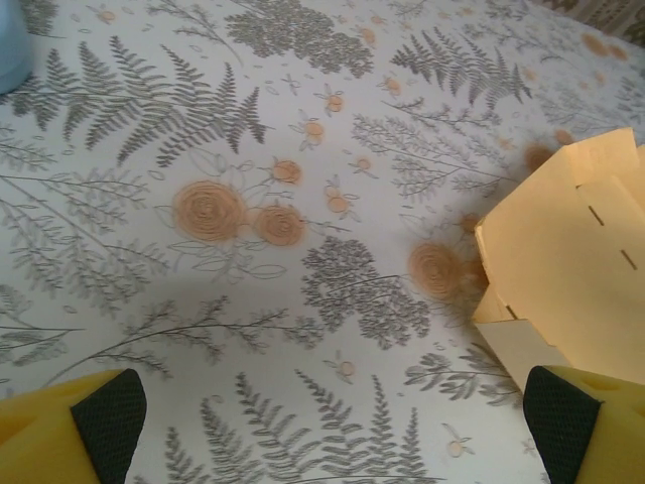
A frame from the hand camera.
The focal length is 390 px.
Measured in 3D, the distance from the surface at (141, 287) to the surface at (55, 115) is 114 millimeters.
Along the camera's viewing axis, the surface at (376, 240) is 253 millimeters out.
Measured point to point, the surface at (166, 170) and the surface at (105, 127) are 44 millimeters apart.
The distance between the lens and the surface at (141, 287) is 195 millimeters.
